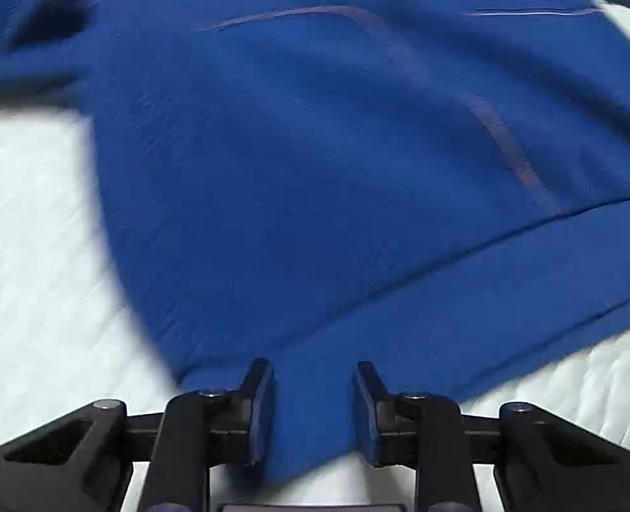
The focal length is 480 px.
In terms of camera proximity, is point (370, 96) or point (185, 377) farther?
point (370, 96)

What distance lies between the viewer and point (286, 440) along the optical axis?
15.3 cm

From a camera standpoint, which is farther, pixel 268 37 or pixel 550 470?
pixel 268 37

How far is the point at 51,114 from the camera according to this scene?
227 mm

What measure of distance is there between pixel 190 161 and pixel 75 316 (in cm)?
8.6

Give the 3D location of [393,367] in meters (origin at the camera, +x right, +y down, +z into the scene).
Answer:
(0.029, 0.041, 0.172)

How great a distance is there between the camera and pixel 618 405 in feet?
0.577

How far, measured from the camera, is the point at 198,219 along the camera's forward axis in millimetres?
197

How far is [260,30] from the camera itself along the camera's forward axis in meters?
0.259

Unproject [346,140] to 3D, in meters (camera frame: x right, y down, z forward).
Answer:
(0.015, -0.054, 0.222)

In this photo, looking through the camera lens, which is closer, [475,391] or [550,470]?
[550,470]

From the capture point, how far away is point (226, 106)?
225 millimetres

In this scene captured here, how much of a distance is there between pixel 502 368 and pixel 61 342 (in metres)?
0.174

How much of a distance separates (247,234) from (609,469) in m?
0.160

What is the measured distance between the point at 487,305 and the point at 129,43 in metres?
0.233

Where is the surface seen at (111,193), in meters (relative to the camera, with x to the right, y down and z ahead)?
(-0.091, -0.028, 0.200)

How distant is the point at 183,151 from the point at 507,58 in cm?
20.6

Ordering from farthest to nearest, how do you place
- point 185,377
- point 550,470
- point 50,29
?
point 50,29, point 185,377, point 550,470

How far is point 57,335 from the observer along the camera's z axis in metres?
0.165

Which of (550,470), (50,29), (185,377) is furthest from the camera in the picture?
(50,29)

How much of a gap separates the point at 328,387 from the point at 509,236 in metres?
0.110

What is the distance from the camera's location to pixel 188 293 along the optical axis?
0.181 metres

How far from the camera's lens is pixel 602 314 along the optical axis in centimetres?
19.3
